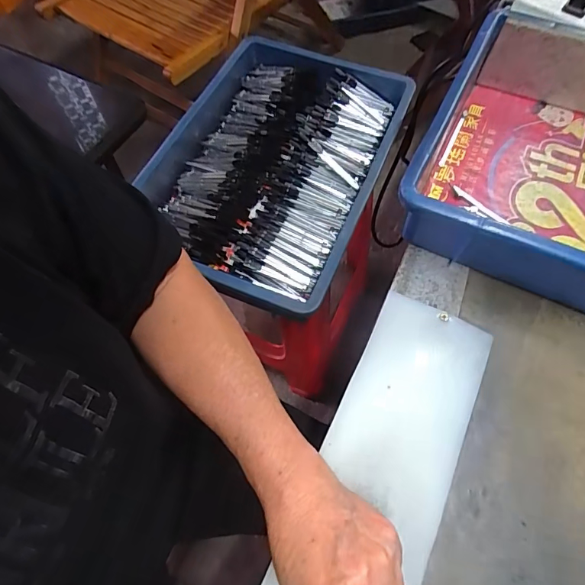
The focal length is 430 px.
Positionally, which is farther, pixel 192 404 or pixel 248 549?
pixel 248 549

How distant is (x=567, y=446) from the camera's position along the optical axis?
326mm

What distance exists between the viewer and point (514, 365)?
13.87 inches

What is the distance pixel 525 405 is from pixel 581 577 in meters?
0.114

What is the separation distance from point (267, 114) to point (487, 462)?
0.523 m

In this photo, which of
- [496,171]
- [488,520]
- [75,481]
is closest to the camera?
[75,481]

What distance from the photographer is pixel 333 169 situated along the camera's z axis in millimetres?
603

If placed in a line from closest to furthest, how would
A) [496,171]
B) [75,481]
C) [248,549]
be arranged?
[75,481], [496,171], [248,549]

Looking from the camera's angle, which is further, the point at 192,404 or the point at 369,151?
the point at 369,151

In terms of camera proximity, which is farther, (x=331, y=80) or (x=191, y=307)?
(x=331, y=80)

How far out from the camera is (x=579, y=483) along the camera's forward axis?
0.315 m

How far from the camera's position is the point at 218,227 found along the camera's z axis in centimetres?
54.7

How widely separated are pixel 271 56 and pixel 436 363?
54.1cm

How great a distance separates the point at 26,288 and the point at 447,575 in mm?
311

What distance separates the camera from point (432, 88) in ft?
1.927

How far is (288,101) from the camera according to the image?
0.632m

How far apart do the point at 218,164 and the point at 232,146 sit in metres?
0.035

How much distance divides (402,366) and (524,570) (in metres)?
0.155

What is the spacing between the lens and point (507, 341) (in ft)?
1.188

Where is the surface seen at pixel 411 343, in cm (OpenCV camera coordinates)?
(9.7, 4.1, 35.0)

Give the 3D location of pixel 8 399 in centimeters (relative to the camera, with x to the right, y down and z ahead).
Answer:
(-12.9, 4.9, 19.5)

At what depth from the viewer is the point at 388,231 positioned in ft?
3.775

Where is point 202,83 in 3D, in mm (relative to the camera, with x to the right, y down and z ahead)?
(-224, -517, 1066)
